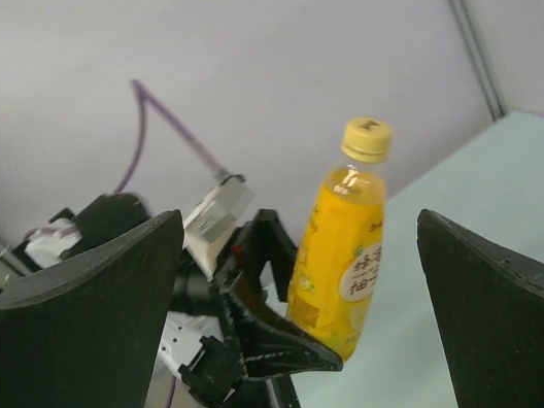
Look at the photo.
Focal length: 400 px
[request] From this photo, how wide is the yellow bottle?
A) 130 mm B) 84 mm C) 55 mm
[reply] C
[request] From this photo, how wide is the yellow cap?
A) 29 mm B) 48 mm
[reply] A
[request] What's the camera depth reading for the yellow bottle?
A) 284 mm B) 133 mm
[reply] A
